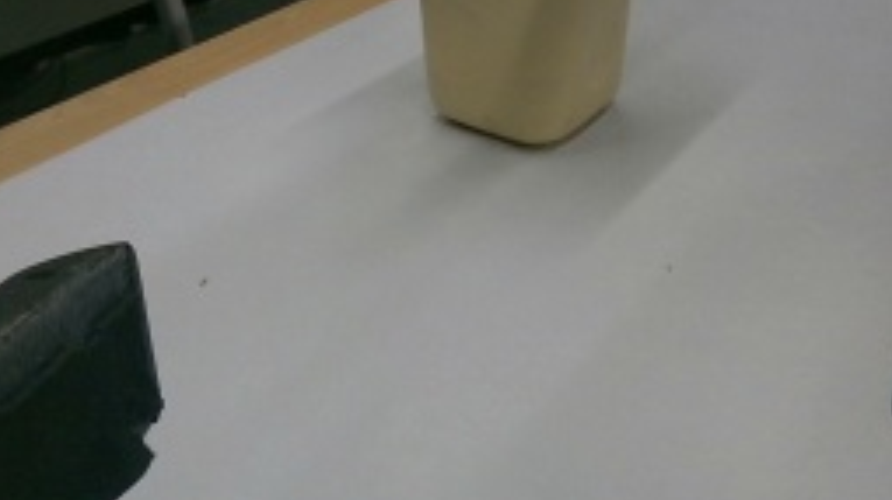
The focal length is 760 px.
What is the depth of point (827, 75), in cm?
42.7
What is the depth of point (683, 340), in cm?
27.2
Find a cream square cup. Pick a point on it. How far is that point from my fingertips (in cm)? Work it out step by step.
Where the fingertips would meet: at (506, 268), depth ≈ 10.8 cm
Cream square cup: at (526, 5), depth ≈ 32.4 cm
Ahead = object depth - fingertip depth = 32.4 - 10.8 = 21.6 cm
Right of the fingertips ≈ 1.8 cm
Down from the fingertips ≈ -12.2 cm
Straight-line distance = sqrt(ahead^2 + right^2 + down^2) = sqrt(21.6^2 + 1.8^2 + (-12.2)^2) = 24.9 cm
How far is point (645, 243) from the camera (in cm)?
31.5
